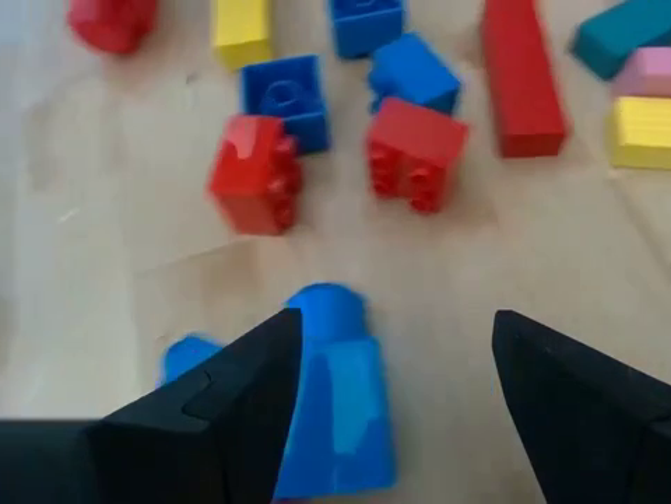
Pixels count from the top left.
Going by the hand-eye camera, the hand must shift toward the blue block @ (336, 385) down.
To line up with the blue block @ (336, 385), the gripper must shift left.
